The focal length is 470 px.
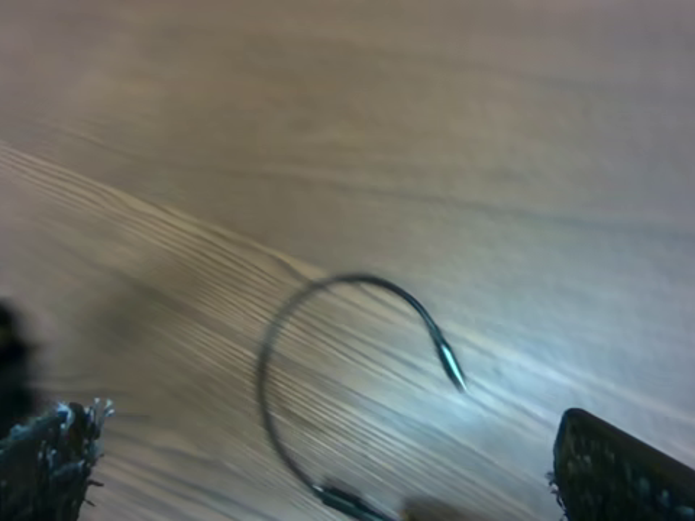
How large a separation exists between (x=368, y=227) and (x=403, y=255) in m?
0.04

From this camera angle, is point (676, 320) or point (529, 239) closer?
point (676, 320)

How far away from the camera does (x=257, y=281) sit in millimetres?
387

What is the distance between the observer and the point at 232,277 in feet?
1.30

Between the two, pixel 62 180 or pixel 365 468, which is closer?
pixel 365 468

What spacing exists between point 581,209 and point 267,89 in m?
0.30

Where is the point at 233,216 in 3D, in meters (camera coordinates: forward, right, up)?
(0.415, -0.101, 0.039)

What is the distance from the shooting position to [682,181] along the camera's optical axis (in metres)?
0.32

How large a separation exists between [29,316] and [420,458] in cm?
39.4

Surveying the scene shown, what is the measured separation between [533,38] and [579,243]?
0.18m

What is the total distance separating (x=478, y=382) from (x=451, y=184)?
5.86 inches

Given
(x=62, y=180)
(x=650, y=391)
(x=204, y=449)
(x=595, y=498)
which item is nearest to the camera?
(x=595, y=498)

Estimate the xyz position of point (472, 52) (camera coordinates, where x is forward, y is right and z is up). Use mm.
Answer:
(397, 106, 175)

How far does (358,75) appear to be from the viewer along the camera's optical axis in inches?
16.72

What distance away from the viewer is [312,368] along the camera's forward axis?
1.148ft

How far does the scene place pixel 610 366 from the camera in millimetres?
296

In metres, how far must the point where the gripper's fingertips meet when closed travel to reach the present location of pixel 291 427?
0.26

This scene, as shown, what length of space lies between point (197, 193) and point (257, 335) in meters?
0.15

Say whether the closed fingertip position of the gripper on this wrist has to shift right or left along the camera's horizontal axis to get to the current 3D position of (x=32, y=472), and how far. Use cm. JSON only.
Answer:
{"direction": "left", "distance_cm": 4.6}

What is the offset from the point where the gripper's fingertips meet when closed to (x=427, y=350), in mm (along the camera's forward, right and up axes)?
(235, 59, -29)

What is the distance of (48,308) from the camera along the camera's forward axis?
17.50 inches

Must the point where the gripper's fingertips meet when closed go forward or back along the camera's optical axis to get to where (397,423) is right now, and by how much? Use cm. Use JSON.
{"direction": "forward", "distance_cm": 22.6}

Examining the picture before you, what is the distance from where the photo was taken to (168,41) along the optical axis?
0.52m

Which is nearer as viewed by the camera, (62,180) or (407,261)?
(407,261)

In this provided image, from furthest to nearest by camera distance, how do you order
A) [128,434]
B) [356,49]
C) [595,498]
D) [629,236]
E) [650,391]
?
[356,49] > [128,434] > [629,236] > [650,391] > [595,498]

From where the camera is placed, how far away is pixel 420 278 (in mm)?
348

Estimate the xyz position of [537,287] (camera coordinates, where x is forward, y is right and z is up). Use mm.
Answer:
(323, 129, -18)
